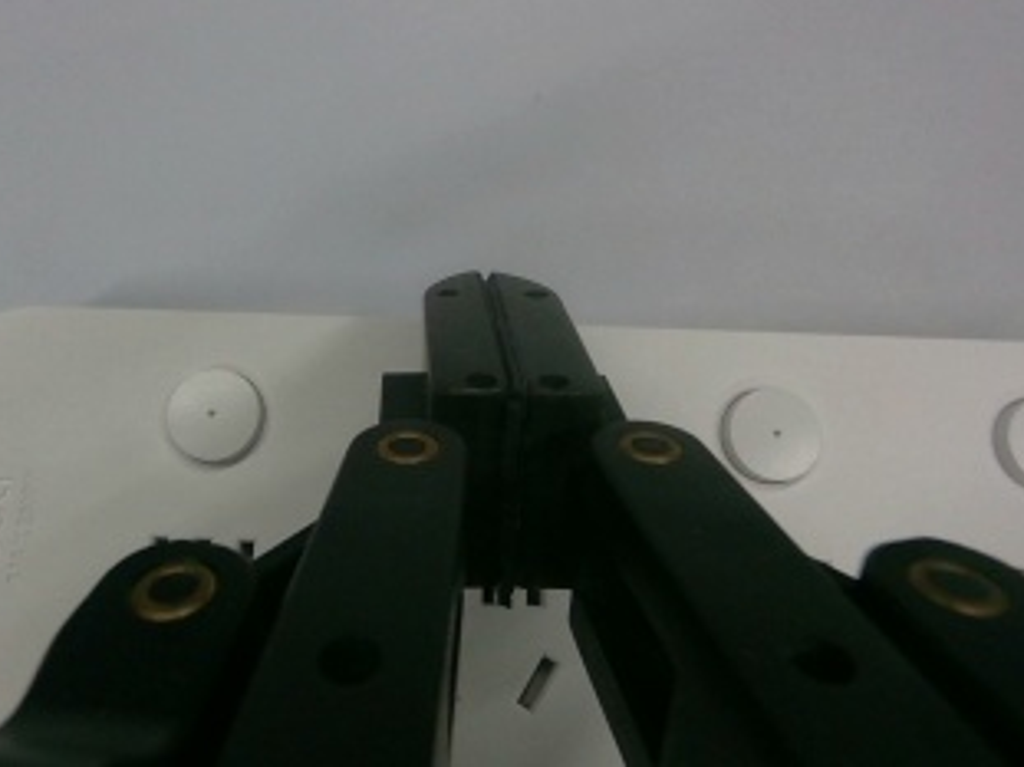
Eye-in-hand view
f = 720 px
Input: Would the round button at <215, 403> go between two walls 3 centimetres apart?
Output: yes
